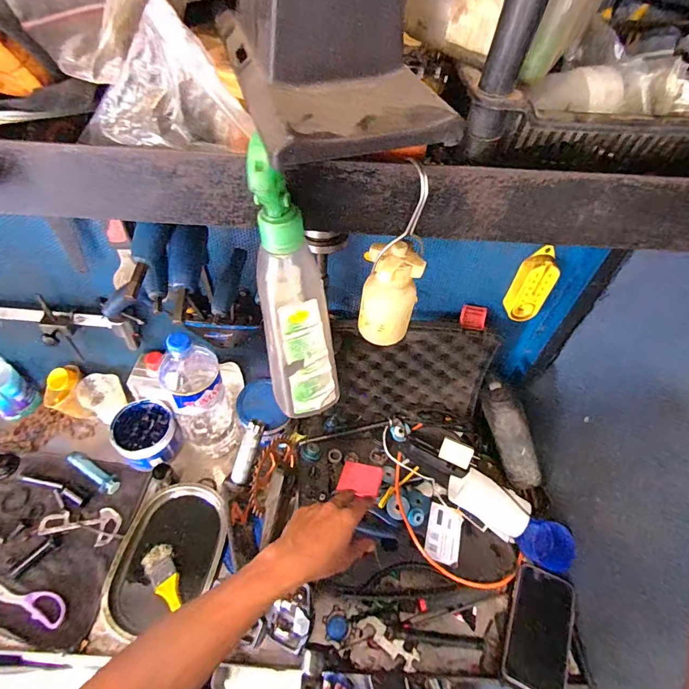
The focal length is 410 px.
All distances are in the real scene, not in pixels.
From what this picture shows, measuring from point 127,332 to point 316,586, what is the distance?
0.490 metres

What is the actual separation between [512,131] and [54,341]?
0.671 m

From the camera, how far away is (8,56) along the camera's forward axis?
0.204 meters

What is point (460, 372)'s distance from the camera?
2.375ft

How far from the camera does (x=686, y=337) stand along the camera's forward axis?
0.451 meters

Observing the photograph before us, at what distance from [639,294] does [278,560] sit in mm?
545

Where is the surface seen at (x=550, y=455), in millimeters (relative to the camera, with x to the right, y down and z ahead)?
(339, 182, 688)

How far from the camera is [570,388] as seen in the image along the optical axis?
65.4 centimetres

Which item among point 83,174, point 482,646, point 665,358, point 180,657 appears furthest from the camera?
point 482,646

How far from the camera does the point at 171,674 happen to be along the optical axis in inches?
15.76

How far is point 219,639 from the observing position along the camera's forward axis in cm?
42.9

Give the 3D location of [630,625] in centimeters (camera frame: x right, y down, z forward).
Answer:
(35.2, 34.7, 52.6)

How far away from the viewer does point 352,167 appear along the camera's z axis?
0.765 feet

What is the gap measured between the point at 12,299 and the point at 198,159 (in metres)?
0.587

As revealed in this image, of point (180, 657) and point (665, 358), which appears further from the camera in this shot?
point (665, 358)

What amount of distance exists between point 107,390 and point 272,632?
0.514 meters

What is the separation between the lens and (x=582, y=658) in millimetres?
590

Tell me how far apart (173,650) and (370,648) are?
1.015 feet

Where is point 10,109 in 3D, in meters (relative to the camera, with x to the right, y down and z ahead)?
(-0.189, -0.133, 0.221)

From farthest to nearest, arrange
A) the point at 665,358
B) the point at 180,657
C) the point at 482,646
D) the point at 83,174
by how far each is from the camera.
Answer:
the point at 482,646 → the point at 665,358 → the point at 180,657 → the point at 83,174

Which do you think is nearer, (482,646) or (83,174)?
(83,174)

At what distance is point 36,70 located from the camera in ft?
0.705

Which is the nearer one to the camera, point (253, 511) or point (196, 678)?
point (196, 678)
